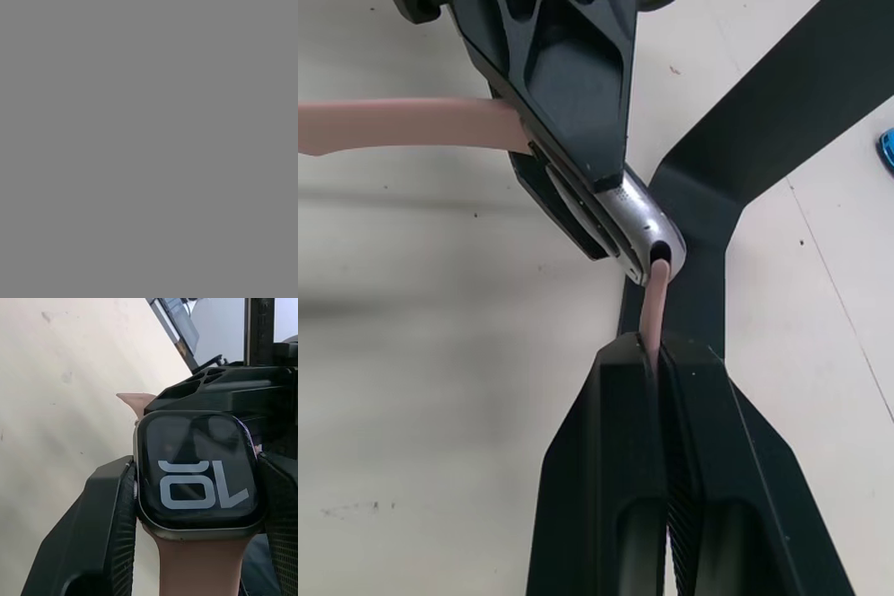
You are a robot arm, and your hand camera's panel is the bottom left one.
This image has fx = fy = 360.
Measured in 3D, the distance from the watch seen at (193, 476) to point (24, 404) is 151 millimeters.
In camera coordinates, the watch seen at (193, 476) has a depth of 94 millimeters.
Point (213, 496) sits 90 millimeters from the camera.
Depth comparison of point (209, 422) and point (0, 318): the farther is point (0, 318).
